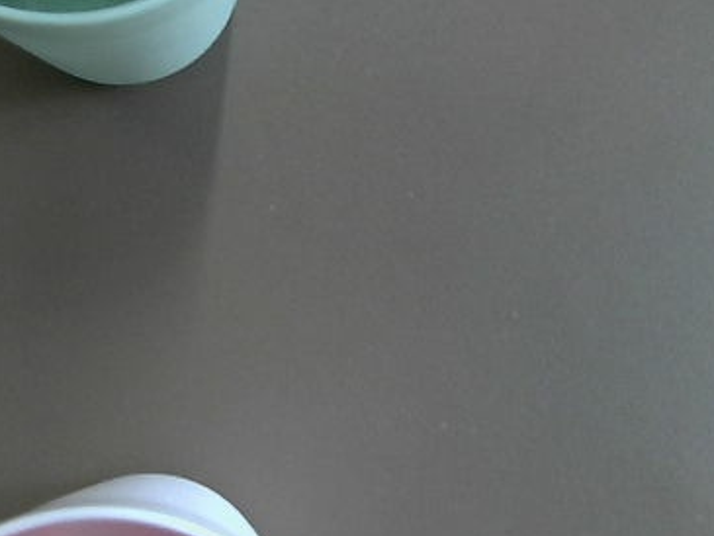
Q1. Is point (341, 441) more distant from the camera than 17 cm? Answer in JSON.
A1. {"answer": true}

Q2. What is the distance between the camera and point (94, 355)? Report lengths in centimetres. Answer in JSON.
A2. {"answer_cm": 21.5}

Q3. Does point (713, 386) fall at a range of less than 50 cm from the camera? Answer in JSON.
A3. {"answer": true}

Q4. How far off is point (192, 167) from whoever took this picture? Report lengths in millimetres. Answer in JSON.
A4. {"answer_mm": 220}

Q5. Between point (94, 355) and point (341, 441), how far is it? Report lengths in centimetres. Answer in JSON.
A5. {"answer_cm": 6.3}

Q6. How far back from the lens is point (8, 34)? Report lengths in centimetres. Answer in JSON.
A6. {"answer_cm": 15.3}

